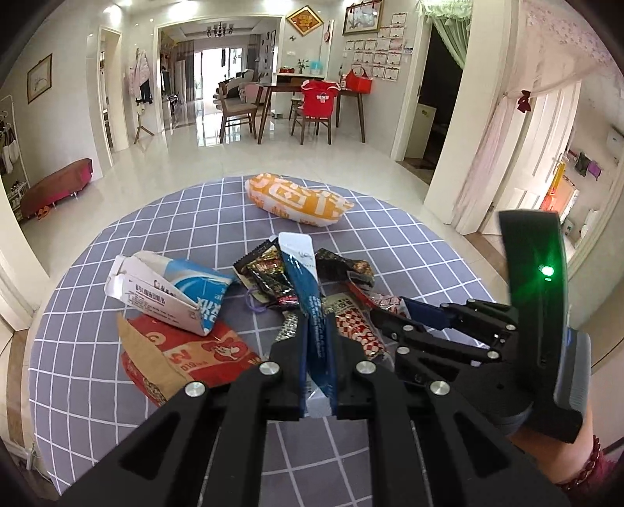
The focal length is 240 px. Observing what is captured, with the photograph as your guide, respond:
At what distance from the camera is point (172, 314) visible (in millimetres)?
150

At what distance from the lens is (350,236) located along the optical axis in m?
0.293

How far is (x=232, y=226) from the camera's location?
28.9 cm

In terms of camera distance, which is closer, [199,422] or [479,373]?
[199,422]

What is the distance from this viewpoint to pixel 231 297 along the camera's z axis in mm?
217

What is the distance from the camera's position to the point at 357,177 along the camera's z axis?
6.778 ft

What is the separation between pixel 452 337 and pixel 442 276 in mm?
85

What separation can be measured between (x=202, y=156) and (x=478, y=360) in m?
2.764

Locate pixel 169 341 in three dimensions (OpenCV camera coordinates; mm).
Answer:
(-100, 56, 138)

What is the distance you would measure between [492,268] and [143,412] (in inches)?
74.31

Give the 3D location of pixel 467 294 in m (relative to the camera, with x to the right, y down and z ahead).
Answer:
(0.183, 0.040, 0.243)

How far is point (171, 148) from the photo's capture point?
2.500m

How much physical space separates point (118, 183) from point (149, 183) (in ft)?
1.676

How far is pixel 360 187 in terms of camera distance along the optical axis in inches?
76.20

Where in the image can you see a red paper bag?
(187,351)

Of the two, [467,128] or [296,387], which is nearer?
[296,387]

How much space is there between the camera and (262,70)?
3.495 meters

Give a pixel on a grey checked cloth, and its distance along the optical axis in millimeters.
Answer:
(203, 218), 296 millimeters

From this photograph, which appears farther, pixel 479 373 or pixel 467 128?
pixel 467 128
